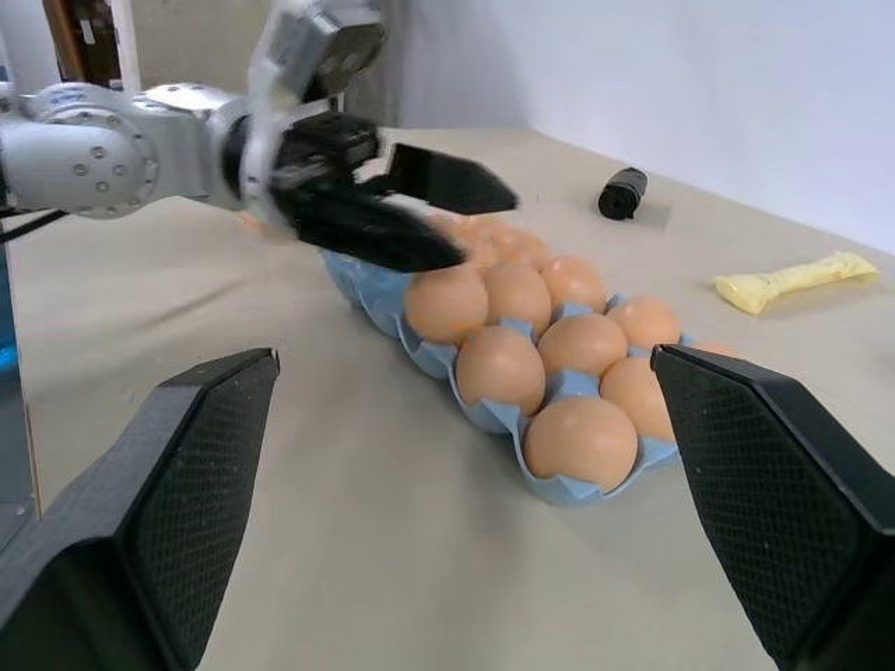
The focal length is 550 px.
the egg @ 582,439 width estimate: 4.5 centimetres
